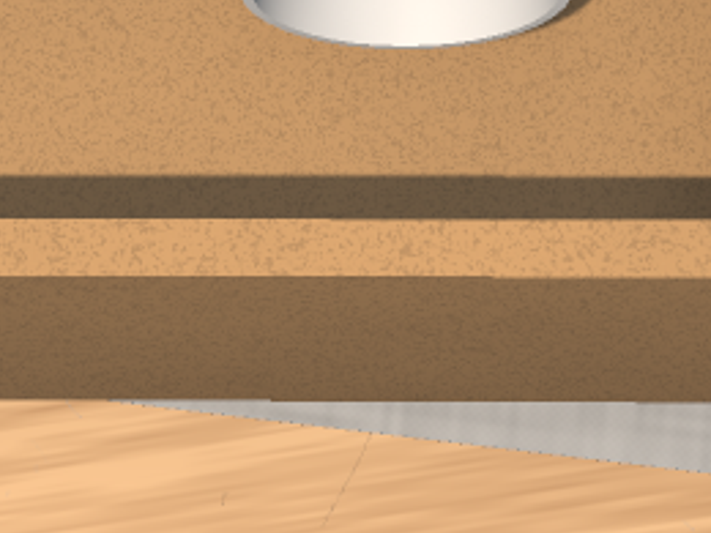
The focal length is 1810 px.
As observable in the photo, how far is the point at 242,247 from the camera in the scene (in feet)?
1.160

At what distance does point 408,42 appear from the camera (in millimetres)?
534

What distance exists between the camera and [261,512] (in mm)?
512

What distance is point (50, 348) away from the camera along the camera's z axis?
1.426 ft

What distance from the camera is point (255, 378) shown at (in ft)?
1.568

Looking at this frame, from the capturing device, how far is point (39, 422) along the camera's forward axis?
20.44 inches

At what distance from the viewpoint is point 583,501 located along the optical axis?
511mm
